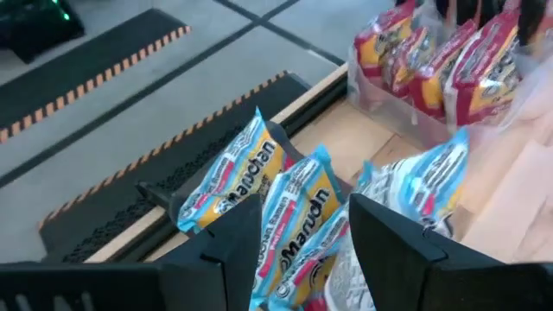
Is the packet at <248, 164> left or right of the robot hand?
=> left
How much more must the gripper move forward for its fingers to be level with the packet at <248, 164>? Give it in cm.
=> 14.5 cm
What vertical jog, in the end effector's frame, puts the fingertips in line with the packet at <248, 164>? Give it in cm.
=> down: 3.9 cm
